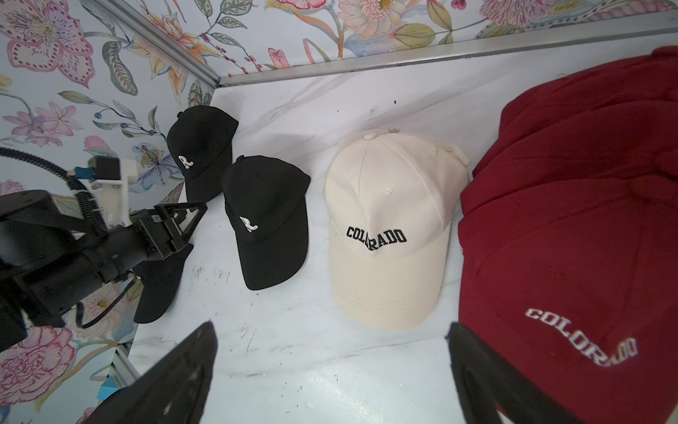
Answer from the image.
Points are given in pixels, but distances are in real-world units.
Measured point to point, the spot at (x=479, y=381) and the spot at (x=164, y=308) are 65.1 cm apart.
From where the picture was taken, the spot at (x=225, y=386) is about 43.2 cm away.
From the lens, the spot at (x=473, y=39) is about 37.3 cm away.
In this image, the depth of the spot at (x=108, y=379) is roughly 61.0 cm.
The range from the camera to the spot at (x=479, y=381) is 7.8 cm.
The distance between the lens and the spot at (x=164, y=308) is 53.9 cm.
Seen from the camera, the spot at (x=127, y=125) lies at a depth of 57.3 cm.
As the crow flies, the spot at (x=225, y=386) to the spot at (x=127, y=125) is 58.8 cm.
